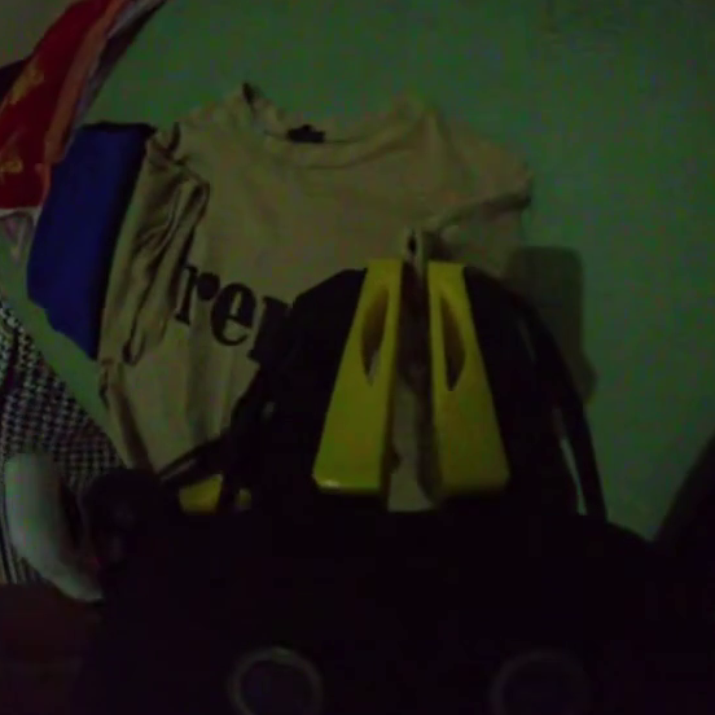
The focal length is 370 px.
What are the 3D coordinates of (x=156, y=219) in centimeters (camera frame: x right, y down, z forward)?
(-30.1, -18.3, 47.0)

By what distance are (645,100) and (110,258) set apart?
0.786 metres

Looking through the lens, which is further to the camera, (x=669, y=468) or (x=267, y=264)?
(x=267, y=264)

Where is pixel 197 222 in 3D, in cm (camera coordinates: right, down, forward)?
(-22.0, -16.9, 44.7)

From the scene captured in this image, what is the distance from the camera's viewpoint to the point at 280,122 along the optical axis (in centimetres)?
41.1

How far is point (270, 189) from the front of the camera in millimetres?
411

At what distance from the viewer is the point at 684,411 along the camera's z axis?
0.259m

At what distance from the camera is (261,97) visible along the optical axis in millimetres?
428

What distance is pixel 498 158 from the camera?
316 millimetres

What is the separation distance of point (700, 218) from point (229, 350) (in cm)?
55.4

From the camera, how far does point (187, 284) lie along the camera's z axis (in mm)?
460

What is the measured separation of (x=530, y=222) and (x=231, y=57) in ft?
1.811

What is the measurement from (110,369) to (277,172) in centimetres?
42.4

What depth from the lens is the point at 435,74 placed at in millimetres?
338

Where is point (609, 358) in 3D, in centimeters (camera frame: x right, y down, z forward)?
(22.9, 1.0, 28.6)

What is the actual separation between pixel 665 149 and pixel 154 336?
0.686 m

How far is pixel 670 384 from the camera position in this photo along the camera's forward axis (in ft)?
0.869

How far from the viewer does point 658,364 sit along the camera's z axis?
0.883 ft

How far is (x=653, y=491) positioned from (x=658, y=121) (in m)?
0.395

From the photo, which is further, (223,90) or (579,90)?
(223,90)
